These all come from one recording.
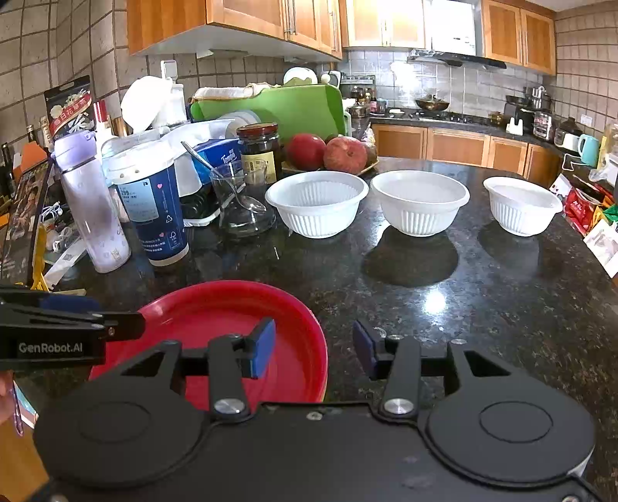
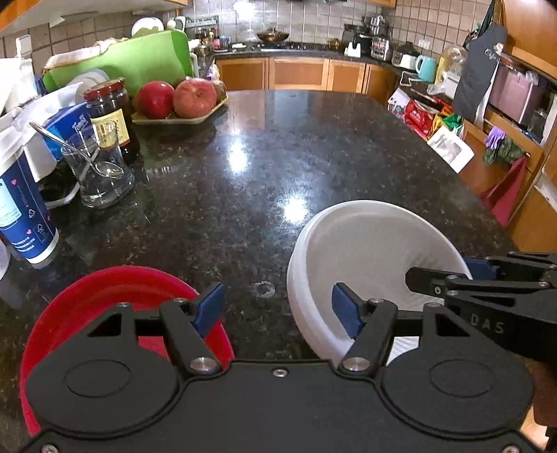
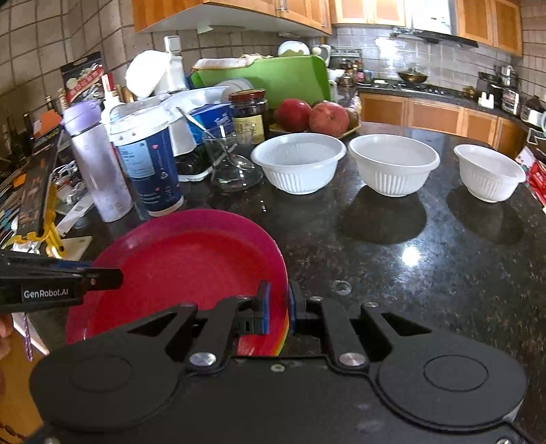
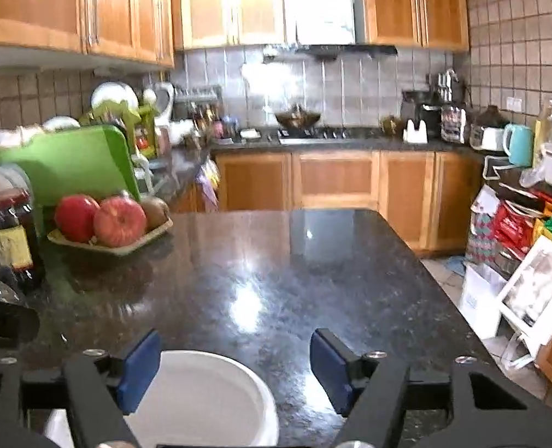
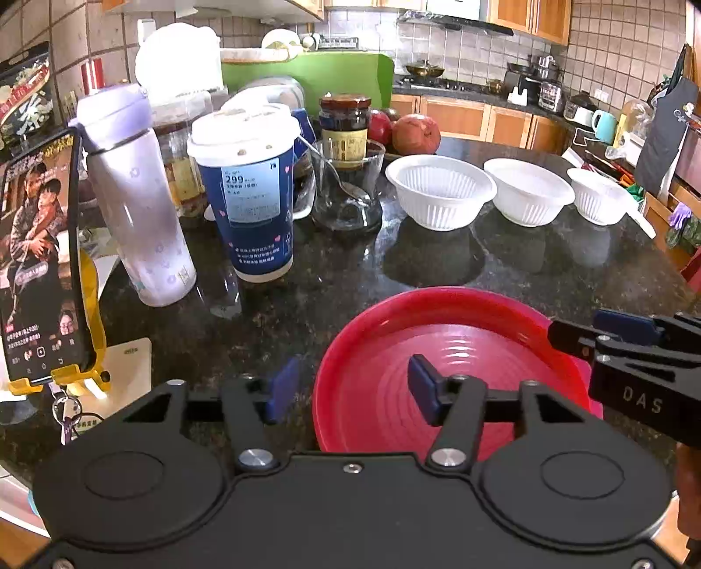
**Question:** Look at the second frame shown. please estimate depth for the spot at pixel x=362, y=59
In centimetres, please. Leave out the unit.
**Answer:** 211.4

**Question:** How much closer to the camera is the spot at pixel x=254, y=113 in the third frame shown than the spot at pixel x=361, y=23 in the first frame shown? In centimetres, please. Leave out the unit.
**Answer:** 160.1

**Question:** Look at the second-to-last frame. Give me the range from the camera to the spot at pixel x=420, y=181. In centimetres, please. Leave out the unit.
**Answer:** 270.9

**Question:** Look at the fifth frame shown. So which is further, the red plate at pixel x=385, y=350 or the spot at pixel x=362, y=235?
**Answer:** spot at pixel x=362, y=235

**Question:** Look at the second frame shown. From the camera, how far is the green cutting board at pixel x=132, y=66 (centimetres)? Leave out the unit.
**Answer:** 44.9

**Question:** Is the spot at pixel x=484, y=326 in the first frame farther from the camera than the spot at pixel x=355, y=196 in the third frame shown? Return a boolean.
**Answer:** false

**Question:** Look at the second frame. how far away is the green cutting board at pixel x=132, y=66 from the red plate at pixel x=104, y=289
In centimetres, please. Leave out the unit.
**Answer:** 54.8

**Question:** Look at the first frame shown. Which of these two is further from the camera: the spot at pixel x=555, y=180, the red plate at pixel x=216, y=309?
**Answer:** spot at pixel x=555, y=180

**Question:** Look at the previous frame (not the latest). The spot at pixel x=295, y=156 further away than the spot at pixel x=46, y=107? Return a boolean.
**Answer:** true

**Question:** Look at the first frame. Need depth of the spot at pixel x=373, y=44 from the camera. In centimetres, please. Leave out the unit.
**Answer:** 210.6

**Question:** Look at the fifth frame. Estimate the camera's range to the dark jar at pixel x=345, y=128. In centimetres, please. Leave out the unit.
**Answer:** 36.3

